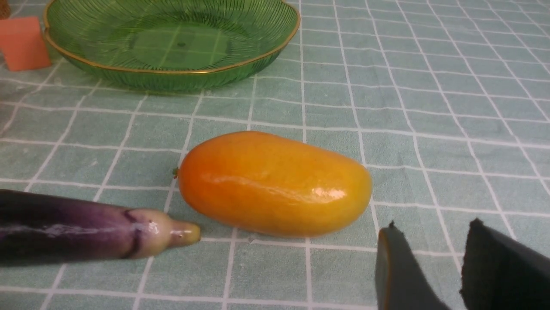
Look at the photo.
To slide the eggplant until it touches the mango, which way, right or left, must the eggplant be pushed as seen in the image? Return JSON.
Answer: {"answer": "right"}
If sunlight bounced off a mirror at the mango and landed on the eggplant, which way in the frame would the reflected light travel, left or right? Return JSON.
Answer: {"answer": "left"}
